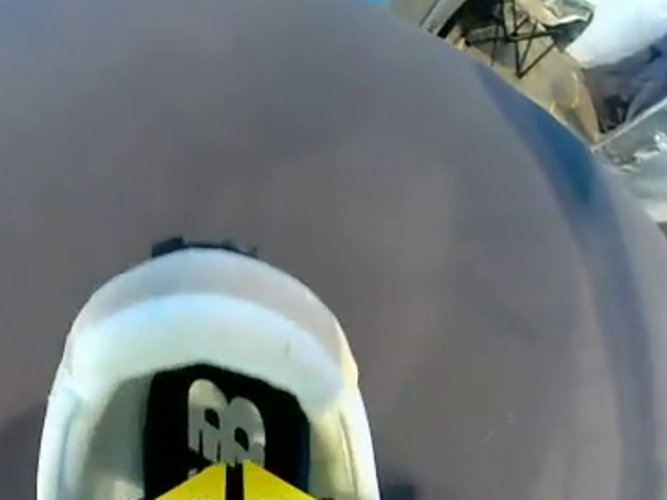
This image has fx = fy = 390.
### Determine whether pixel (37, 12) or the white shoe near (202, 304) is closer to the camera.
The white shoe near (202, 304)

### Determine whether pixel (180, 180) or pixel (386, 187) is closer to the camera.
Pixel (180, 180)

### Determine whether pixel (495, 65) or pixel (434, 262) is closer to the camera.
Pixel (434, 262)

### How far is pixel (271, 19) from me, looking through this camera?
240mm

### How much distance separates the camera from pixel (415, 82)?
262mm

